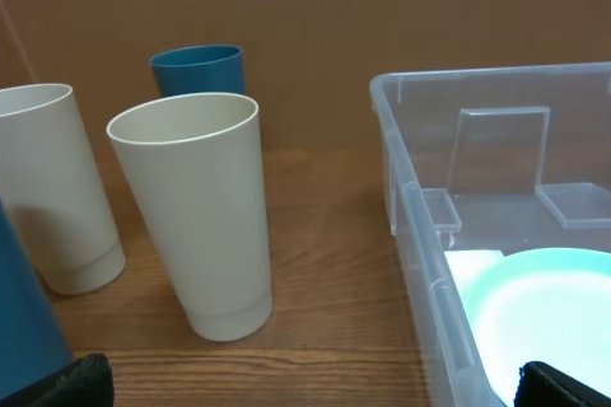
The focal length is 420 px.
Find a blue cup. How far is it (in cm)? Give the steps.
Pixel: (199, 69)
Edge pixels: (153, 71), (242, 68)
Size in the image = √((242 − 153)² + (71 − 68)²) = 89 px
Actual size ≈ 8.2 cm
Distance = focal length × actual size / size in the image = 420 × 8.2 / 89 = 38.7 cm
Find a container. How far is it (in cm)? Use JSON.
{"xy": [518, 145], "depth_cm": 43.1}
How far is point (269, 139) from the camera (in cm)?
61.0
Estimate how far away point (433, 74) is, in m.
0.41
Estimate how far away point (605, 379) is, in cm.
25.3
